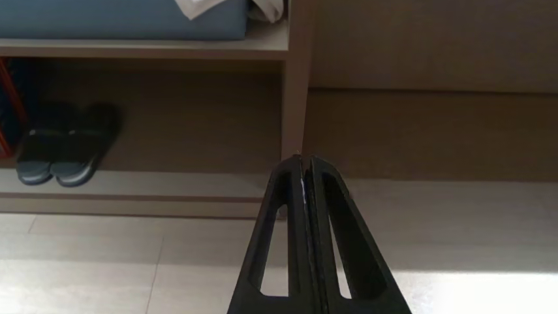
Q1. distance from camera to the surface at (x=226, y=147)? Roughly is fine. Don't use digits.
A1. One hundred four centimetres.

Q2. How far away from the viewer does the surface at (x=162, y=108) sit? Roughly is fine. Don't use digits.
A2. One hundred fourteen centimetres.

Q3. how about the surface at (x=273, y=32), is it farther than 50 centimetres from the camera
Write 1 for yes and 0 for no.
A3. 1

Q4. what is distance between the surface at (x=276, y=106) and the surface at (x=165, y=122)
Roughly is fine. Don't use digits.
A4. Twenty-nine centimetres.

